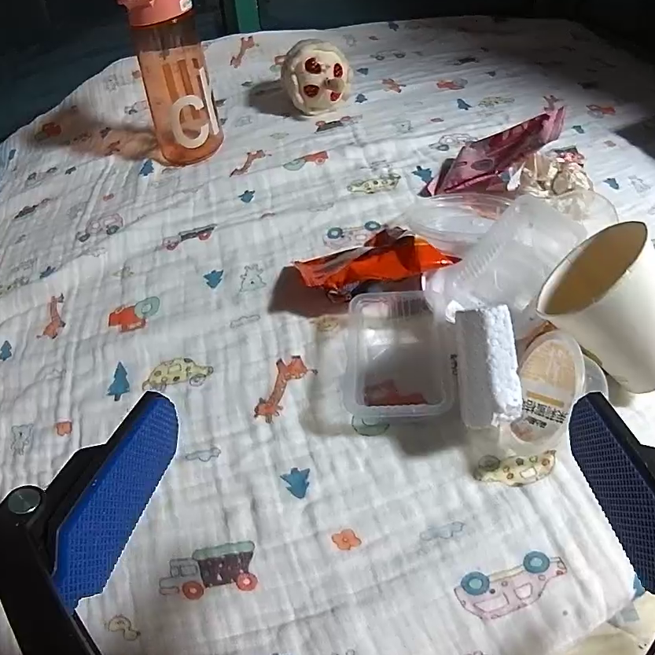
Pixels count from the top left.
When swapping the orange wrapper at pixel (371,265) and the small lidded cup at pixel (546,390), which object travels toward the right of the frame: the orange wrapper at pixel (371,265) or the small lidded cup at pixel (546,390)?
The orange wrapper.
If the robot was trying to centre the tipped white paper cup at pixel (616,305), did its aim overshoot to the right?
No.
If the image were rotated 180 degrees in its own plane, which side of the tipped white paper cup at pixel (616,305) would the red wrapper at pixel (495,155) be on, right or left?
Right.
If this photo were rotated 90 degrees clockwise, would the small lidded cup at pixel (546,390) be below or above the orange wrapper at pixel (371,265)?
Below.
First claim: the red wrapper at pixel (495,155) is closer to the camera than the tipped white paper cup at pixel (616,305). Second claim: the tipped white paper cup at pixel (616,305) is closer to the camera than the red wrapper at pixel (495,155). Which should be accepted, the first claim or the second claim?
The second claim.
